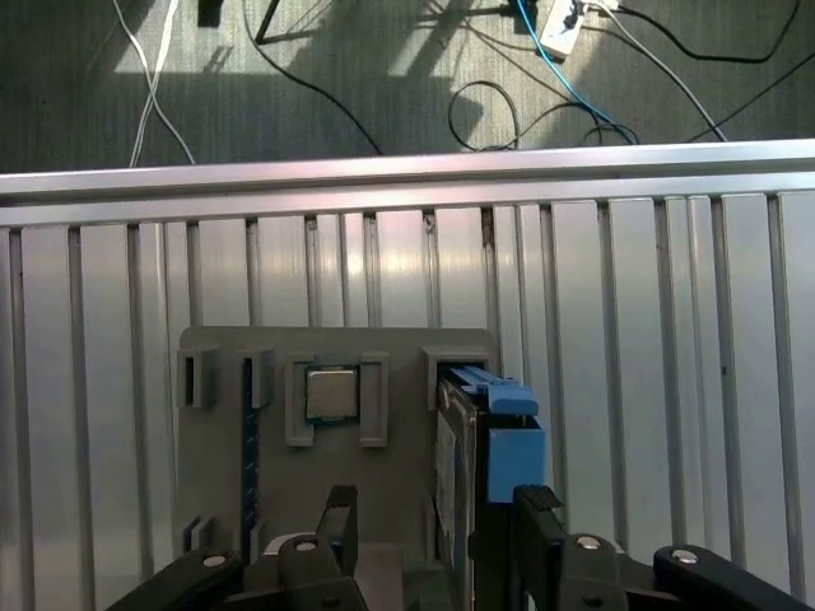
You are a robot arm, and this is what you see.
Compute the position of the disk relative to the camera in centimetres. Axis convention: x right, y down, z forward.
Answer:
(3.7, 4.8, 18.1)
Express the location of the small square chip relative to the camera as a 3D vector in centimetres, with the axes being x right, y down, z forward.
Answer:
(-4.6, 5.1, 32.0)
